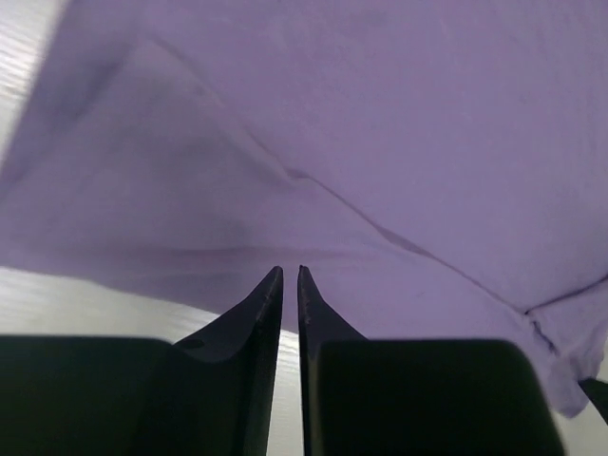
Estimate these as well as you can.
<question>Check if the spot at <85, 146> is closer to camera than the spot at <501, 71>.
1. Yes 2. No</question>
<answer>1</answer>
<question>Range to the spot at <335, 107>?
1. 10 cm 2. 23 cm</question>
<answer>2</answer>
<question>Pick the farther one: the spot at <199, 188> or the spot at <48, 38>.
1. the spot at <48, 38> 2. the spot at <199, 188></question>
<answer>2</answer>
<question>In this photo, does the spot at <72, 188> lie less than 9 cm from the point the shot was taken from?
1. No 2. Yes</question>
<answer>1</answer>
